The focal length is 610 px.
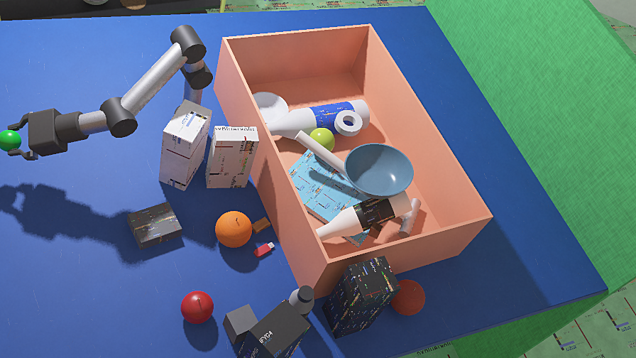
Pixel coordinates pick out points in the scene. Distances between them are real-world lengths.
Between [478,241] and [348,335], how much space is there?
1.403 ft

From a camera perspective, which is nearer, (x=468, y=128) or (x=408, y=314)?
(x=408, y=314)

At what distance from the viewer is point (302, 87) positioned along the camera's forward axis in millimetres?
1602

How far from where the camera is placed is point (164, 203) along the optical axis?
125.8 centimetres

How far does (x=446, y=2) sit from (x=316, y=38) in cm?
57.2

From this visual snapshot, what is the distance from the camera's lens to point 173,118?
1.214 metres

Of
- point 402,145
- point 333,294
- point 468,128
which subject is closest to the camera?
point 333,294

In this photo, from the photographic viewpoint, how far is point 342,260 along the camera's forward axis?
1130 millimetres

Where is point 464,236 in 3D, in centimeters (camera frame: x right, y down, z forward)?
(31.8, 12.6, 131.9)

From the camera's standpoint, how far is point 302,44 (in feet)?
4.949

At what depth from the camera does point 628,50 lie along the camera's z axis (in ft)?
4.422

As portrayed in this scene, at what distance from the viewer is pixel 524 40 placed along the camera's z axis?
63.24 inches

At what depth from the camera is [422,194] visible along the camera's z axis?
1.486m

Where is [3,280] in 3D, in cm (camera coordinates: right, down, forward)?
(-57.6, 18.6, 111.1)

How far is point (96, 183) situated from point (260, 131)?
0.360 metres

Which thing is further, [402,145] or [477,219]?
[402,145]

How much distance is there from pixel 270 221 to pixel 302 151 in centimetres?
22.0

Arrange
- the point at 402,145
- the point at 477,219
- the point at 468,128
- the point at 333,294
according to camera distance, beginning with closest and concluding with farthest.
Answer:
the point at 333,294
the point at 477,219
the point at 402,145
the point at 468,128

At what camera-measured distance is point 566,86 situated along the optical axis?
1503mm

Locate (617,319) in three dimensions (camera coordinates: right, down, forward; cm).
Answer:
(116.5, 54.9, 236.6)

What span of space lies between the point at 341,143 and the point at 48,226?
27.44 inches

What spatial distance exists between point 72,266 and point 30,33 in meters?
0.643

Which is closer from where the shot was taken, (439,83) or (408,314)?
(408,314)
